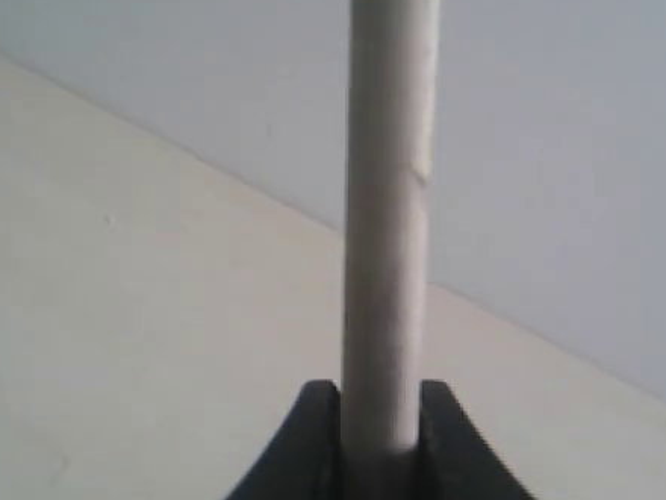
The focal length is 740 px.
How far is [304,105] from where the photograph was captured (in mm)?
496

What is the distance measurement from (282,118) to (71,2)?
0.15m

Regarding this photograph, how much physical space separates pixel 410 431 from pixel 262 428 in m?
0.26

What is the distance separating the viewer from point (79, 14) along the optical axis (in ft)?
1.61

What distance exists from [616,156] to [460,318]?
0.15 m

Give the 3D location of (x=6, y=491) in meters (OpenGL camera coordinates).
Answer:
(-0.110, -0.082, -0.264)

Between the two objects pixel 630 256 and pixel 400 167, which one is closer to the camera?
pixel 400 167

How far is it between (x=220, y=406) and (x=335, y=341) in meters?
0.10

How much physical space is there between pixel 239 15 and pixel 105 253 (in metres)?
0.18

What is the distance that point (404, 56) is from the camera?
8.0cm

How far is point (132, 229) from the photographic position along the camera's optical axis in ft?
1.38

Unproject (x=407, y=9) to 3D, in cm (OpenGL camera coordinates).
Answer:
(0.8, 2.6, -7.9)

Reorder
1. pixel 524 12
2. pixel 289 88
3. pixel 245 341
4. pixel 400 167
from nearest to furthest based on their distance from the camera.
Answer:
pixel 400 167 → pixel 245 341 → pixel 524 12 → pixel 289 88

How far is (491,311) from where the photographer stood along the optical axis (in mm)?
547

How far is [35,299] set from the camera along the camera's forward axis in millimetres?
344

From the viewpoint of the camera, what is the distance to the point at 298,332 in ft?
1.35

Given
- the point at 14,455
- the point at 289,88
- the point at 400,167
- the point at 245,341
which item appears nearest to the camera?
the point at 400,167

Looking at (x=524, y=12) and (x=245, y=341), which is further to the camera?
(x=524, y=12)

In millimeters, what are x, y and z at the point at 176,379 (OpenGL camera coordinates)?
(-70, -58, -342)

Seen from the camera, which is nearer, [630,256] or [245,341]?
[245,341]

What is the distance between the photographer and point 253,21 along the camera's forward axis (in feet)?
1.56

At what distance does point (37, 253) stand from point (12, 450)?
4.65 inches

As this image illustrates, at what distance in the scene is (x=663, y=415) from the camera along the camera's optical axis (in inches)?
20.98
